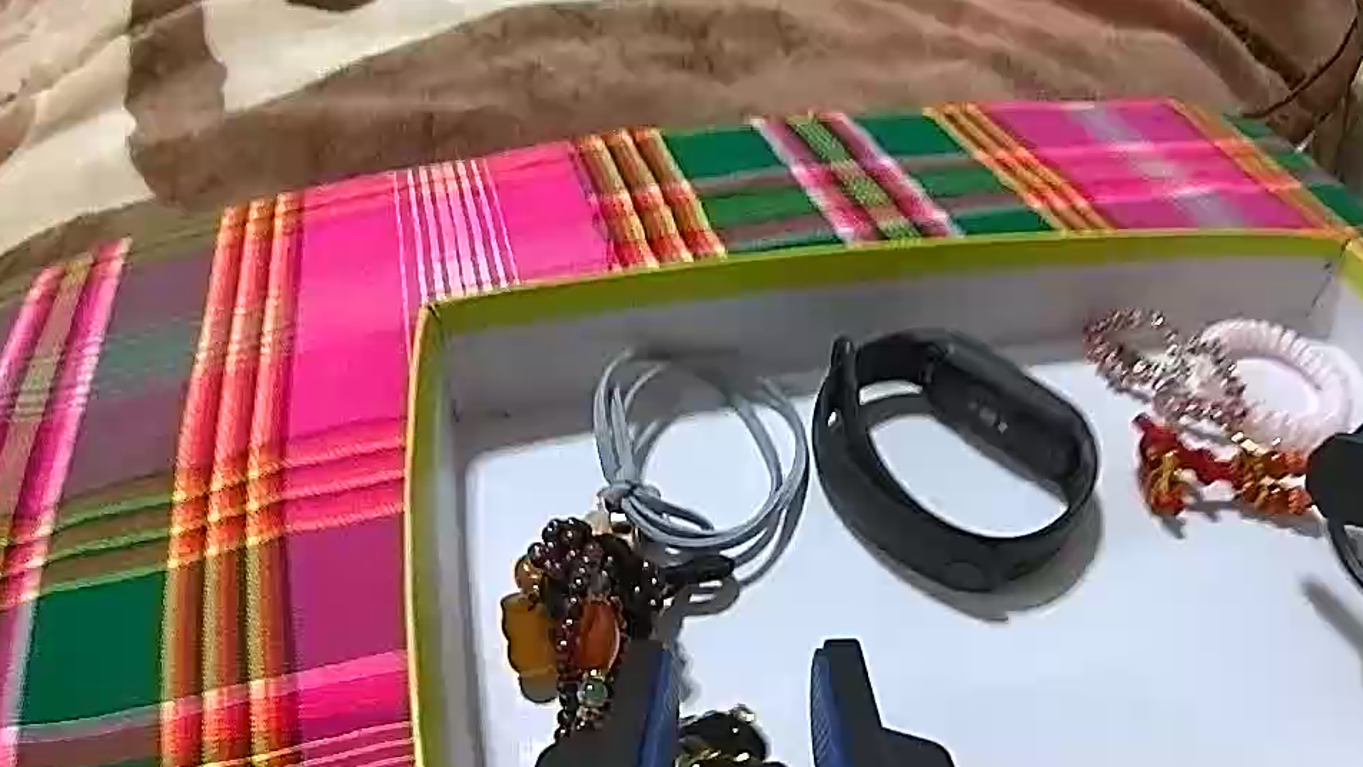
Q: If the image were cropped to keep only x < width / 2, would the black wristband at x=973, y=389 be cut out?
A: yes
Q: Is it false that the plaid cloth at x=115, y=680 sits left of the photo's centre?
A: no
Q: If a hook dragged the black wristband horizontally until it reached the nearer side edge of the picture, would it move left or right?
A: right
